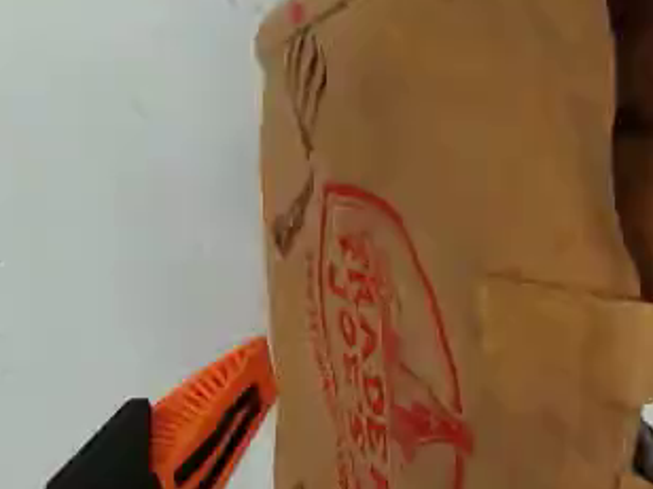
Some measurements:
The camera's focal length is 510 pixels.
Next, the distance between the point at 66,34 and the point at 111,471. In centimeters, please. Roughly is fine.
36
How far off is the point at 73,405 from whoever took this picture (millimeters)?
467
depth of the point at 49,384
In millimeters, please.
465
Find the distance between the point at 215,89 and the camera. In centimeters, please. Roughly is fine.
40
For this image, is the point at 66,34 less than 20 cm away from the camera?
No
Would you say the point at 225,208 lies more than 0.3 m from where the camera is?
Yes
